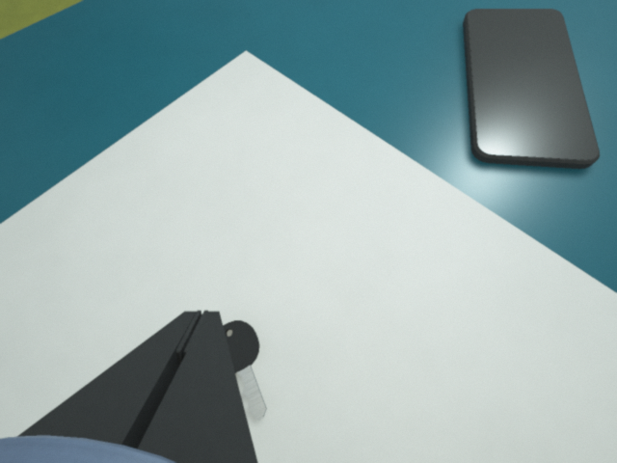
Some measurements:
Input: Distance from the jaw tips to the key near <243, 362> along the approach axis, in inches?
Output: about 1.1 inches
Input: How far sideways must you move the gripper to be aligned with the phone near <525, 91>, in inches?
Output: 7.5 inches to the right
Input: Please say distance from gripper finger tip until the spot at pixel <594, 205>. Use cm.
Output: about 23.0 centimetres
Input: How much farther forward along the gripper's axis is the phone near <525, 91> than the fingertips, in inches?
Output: about 6.0 inches
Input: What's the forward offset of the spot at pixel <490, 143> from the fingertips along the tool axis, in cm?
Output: about 12.0 centimetres
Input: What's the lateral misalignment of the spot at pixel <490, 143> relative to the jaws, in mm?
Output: 157 millimetres to the right
